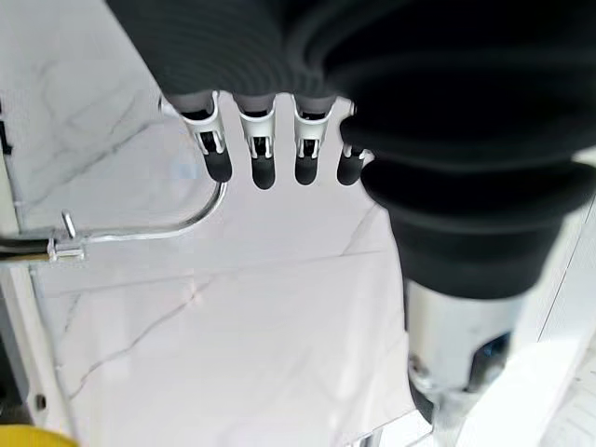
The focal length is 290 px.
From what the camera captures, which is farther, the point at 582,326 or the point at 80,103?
the point at 582,326

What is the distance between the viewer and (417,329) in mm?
65

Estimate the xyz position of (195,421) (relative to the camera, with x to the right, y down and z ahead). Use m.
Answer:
(-0.282, 0.470, 0.739)

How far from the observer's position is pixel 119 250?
0.538 meters

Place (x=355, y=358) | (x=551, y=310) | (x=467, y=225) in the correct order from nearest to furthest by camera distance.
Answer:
(x=467, y=225) < (x=355, y=358) < (x=551, y=310)

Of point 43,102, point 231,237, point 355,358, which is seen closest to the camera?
point 43,102

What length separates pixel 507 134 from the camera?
0.133ft

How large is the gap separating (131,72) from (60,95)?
0.110 meters

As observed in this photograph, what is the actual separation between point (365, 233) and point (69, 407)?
30.74 inches

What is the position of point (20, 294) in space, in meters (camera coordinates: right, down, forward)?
(-0.441, 0.087, 0.441)

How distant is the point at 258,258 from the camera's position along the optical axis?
68.2cm

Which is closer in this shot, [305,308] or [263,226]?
[263,226]

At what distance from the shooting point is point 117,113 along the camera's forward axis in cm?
47.5

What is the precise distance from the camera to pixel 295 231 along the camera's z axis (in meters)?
0.707

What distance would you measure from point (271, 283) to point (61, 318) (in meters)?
0.413

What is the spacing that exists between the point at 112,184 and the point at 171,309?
27.8 centimetres

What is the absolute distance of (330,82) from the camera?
5.5 cm

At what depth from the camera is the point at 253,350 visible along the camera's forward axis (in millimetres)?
759

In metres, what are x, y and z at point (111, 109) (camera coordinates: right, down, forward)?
(-0.315, -0.211, 0.470)

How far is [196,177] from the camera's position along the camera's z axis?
0.564 meters

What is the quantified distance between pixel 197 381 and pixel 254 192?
19.02 inches

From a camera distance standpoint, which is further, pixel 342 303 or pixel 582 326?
pixel 582 326

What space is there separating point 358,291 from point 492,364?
83.9 centimetres
